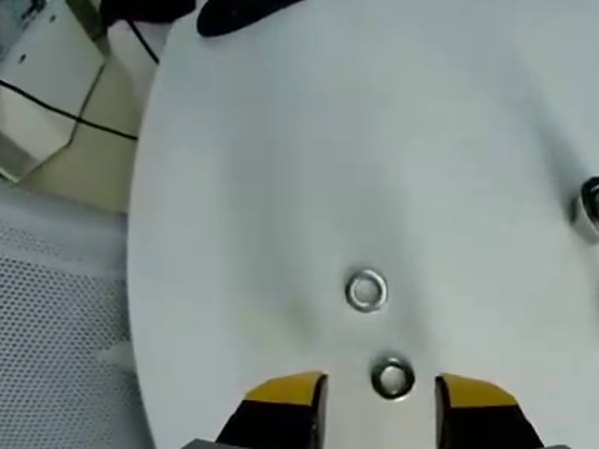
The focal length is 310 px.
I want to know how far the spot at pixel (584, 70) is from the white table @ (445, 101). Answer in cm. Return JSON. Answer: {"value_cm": 14.0}
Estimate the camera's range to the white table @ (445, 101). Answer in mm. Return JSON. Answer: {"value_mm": 160}
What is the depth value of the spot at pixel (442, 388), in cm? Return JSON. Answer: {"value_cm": 8.1}
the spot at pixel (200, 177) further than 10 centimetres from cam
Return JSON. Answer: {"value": true}
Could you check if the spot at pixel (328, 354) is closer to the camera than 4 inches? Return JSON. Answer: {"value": false}
